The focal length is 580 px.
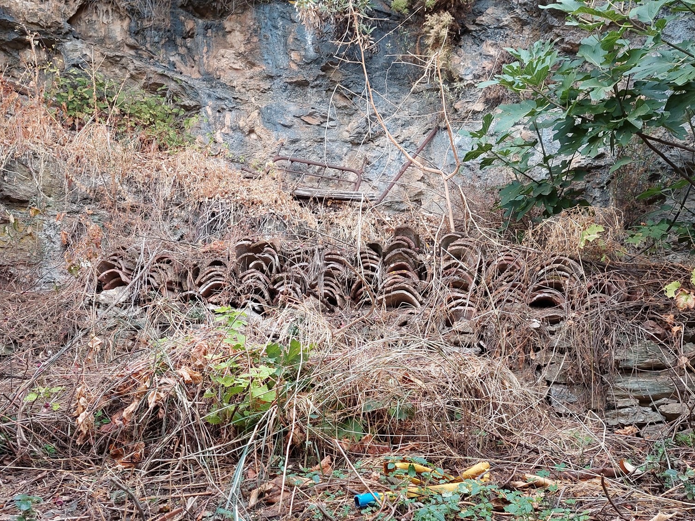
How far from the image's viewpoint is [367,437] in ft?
10.2

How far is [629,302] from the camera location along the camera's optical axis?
4.37 meters

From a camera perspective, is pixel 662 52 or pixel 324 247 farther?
pixel 324 247

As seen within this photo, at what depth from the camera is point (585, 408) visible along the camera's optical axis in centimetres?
416

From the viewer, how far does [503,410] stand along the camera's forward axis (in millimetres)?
3429

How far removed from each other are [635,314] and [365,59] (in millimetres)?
6385

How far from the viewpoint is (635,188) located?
6.66 meters

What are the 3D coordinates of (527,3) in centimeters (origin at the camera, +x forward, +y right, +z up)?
(829, 256, 365)

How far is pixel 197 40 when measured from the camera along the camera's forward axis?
9.55 meters

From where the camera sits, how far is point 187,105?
9.07 meters

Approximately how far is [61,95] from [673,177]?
26.1 ft

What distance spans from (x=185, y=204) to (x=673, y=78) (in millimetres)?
5204

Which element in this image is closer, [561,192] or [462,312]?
[462,312]

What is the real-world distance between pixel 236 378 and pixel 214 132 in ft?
22.4

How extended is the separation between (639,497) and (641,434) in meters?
1.42

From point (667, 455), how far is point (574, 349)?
3.78ft

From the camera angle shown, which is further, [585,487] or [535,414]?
[535,414]

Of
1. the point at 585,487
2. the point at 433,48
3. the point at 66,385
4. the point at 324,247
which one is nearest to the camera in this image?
the point at 585,487

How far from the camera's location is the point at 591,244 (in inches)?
195

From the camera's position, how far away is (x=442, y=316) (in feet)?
14.5

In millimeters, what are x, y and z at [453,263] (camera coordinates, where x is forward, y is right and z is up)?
(4909, 898, -26)

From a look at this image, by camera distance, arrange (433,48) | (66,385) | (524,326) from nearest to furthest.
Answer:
(66,385), (524,326), (433,48)

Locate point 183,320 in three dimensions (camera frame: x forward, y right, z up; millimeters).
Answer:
(3874, -1115, -411)
